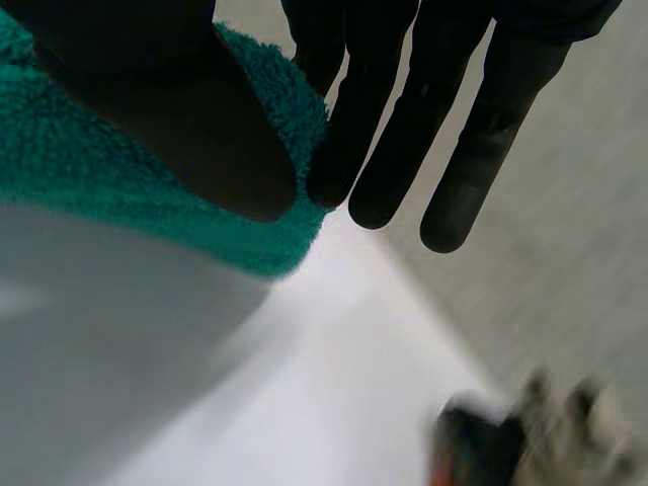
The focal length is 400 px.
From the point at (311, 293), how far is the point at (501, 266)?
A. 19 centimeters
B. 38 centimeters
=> B. 38 centimeters
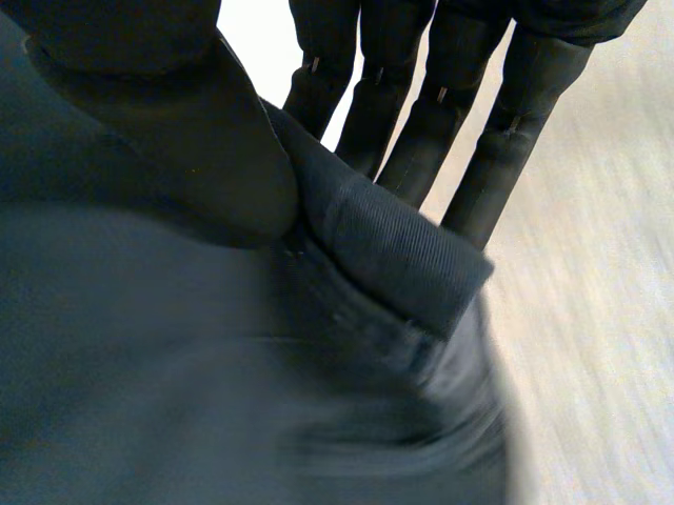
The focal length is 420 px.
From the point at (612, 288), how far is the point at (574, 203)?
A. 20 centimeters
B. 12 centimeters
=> B. 12 centimeters
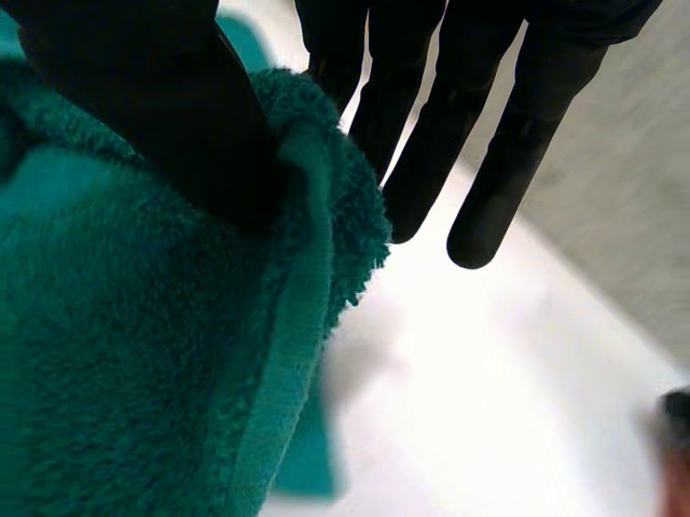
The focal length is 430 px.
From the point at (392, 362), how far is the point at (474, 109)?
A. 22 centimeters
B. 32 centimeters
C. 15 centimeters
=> C. 15 centimeters
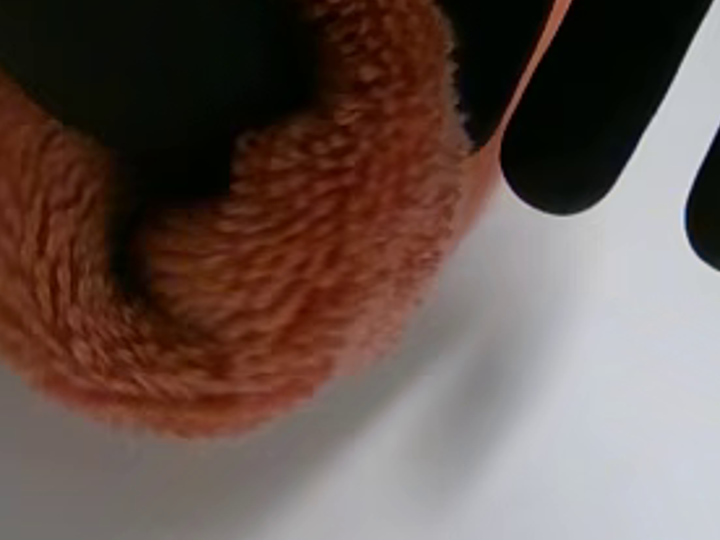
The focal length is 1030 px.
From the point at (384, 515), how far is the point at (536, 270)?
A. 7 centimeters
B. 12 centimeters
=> A. 7 centimeters
